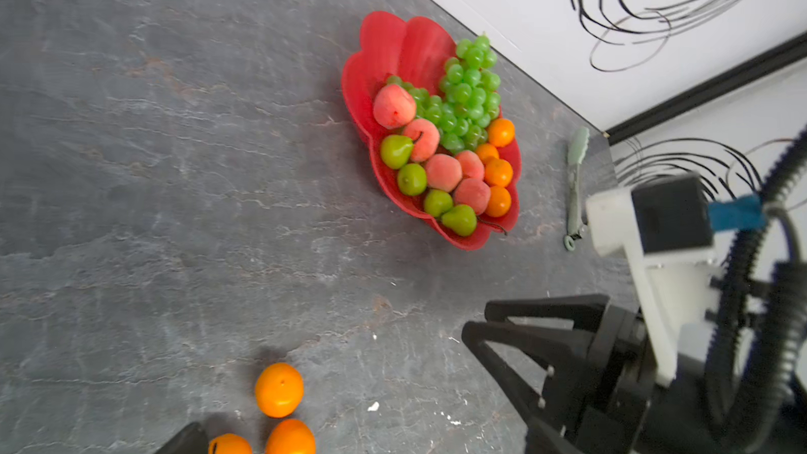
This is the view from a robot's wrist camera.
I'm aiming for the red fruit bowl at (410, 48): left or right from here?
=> Right.
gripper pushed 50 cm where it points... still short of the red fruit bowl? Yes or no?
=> No.
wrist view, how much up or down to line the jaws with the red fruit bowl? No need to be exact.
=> Up 10 cm.
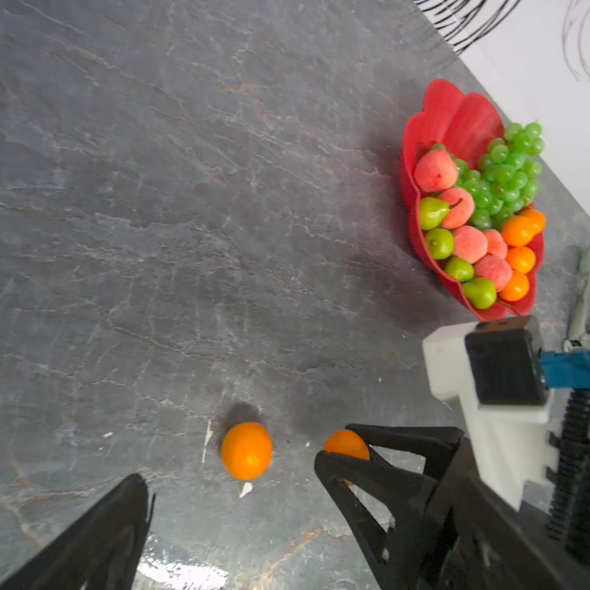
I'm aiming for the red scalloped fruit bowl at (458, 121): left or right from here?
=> Right.
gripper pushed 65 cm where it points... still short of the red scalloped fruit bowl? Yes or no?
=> No.
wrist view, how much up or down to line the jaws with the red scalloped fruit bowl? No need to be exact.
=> Up 9 cm.
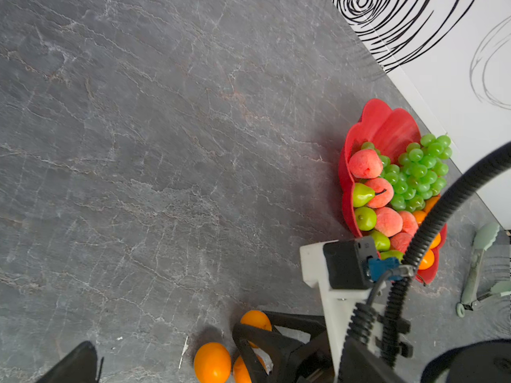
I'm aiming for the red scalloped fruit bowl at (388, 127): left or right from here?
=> Right.
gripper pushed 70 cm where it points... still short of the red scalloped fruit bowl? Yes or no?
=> No.
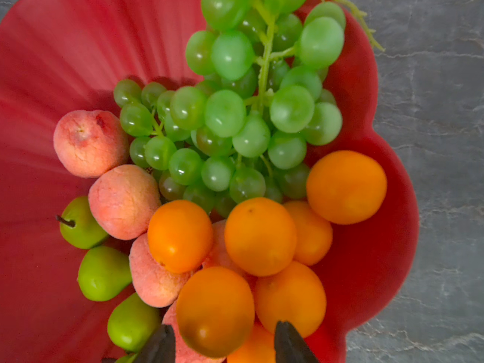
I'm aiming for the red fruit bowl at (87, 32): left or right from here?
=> Left.
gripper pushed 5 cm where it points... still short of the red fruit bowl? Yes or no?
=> Yes.
